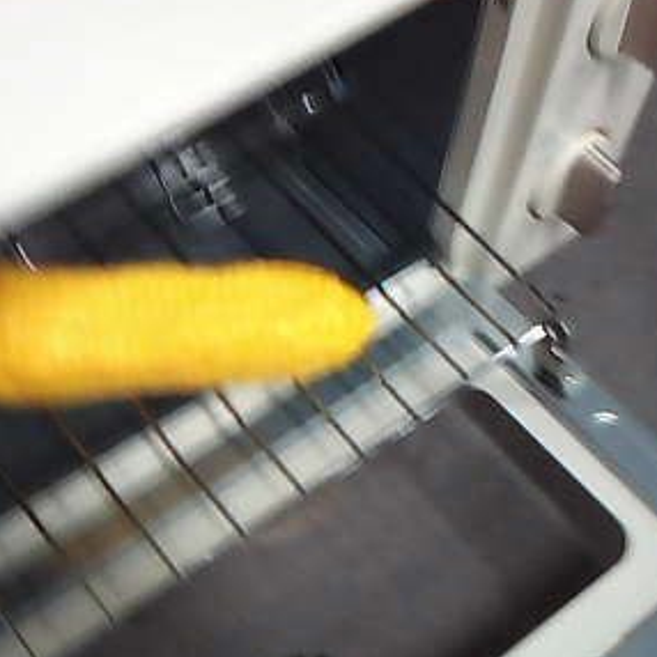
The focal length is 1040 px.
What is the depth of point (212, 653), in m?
0.379
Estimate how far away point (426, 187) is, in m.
0.381
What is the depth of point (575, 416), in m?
0.403
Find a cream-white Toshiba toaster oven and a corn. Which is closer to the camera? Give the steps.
Cream-white Toshiba toaster oven: at (141, 580), depth ≈ 39.0 cm
Corn: at (49, 334), depth ≈ 27.7 cm
Compare the depths: 27.7 < 39.0
Closer to the camera: corn
